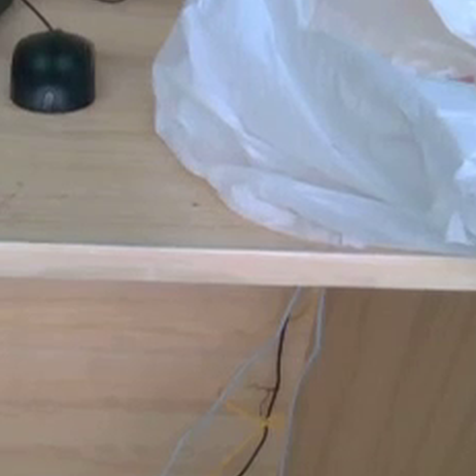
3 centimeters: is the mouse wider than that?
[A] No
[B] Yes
[B] Yes
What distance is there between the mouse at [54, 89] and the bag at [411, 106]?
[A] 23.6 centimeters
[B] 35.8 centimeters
[A] 23.6 centimeters
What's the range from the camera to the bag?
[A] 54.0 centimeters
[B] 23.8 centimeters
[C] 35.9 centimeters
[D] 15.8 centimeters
[B] 23.8 centimeters
